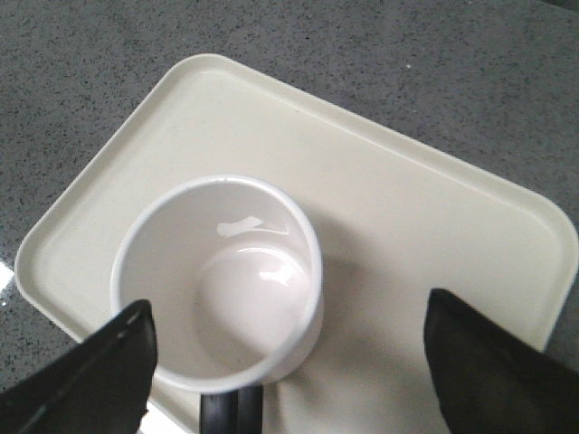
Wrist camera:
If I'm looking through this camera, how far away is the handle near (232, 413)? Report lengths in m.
0.206 meters
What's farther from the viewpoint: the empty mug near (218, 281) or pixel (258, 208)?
the empty mug near (218, 281)
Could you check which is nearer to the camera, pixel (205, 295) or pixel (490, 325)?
pixel (490, 325)
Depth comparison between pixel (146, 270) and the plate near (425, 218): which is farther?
the plate near (425, 218)
